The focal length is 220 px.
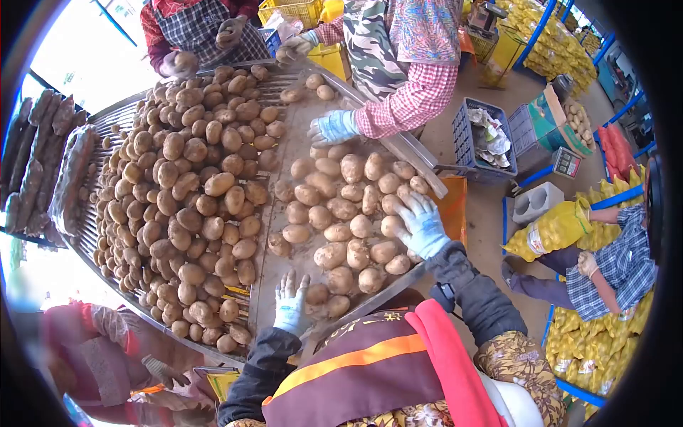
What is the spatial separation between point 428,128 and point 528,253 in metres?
0.99

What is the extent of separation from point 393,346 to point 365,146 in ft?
1.65

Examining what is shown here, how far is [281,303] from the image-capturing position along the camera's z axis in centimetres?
45.4

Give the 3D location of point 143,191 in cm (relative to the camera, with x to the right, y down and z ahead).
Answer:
(-52.4, -5.7, 43.5)

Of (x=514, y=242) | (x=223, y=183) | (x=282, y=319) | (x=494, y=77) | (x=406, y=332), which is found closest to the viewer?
(x=406, y=332)

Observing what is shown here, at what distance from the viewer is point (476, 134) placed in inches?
42.10

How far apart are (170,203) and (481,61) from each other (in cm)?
253.5

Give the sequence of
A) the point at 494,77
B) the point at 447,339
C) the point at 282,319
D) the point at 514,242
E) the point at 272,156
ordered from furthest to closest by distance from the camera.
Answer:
the point at 494,77
the point at 514,242
the point at 272,156
the point at 282,319
the point at 447,339

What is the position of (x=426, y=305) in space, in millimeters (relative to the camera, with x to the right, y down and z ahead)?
(147, 148, 296)

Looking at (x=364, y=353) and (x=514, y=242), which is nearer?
(x=364, y=353)

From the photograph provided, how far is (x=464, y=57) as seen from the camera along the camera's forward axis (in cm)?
118.6

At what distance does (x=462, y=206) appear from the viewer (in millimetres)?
605

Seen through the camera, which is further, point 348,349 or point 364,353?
point 348,349

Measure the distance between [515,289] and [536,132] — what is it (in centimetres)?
90.1

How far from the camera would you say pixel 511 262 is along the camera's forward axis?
3.344ft

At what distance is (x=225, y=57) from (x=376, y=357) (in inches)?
38.66

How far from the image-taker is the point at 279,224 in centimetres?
56.4

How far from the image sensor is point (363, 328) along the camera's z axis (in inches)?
11.83

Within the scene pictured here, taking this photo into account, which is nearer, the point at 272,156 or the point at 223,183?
the point at 223,183

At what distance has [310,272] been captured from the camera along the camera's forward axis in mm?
546

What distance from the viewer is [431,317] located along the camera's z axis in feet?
0.86

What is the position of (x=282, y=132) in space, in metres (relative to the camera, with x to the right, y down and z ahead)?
(-0.145, -0.230, 0.597)

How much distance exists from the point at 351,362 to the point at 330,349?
6.6 centimetres
